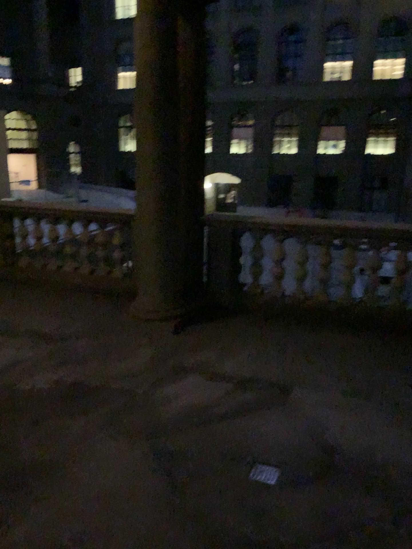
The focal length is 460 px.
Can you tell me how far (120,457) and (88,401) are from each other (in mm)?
649

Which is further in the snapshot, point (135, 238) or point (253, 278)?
point (253, 278)

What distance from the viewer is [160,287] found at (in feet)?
14.1

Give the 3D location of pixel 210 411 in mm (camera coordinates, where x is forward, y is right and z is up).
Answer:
(2953, 33, -930)

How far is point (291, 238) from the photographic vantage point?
14.6ft

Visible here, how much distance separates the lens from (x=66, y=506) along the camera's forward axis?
6.98 ft

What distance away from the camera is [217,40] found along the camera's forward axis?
4434 mm

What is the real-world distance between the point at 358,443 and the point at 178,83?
10.0 feet

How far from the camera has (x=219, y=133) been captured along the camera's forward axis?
467cm

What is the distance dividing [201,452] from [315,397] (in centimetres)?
99

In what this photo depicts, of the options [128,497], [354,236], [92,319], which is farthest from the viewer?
[92,319]

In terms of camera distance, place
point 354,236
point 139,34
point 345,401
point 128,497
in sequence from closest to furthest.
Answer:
point 128,497, point 345,401, point 139,34, point 354,236

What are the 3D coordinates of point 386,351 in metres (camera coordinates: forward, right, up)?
(3.84, 1.53, -0.70)

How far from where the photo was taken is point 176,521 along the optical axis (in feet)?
6.79

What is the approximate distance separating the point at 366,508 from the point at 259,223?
283 centimetres

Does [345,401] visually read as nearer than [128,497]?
No

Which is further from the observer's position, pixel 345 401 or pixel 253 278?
pixel 253 278

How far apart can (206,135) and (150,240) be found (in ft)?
4.00

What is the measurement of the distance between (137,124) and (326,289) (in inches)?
93.6

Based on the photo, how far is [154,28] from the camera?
3766 mm

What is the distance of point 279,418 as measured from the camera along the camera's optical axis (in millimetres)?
2895

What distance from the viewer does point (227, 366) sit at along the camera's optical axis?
359cm

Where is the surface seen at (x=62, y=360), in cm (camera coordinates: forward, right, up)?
(363, -114, -73)
